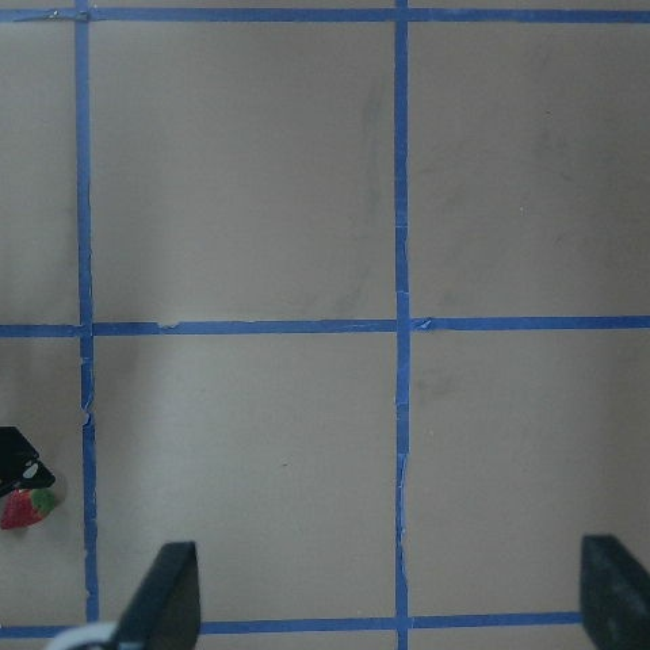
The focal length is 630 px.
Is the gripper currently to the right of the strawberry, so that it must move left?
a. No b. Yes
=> b
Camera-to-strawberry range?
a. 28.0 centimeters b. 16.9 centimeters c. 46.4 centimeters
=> c
